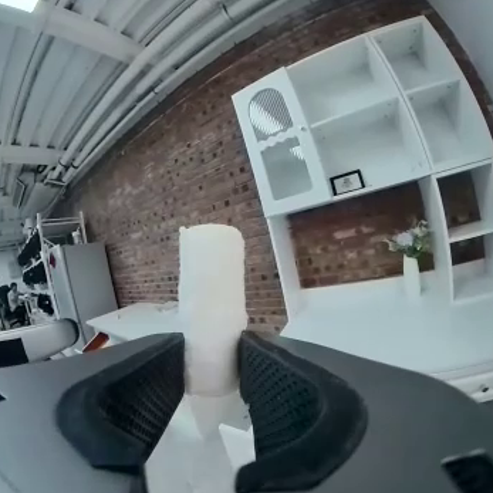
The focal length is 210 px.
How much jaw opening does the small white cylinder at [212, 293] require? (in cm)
Around 3.2 centimeters, I'd say.

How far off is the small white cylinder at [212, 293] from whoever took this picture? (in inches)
About 3.9 inches.

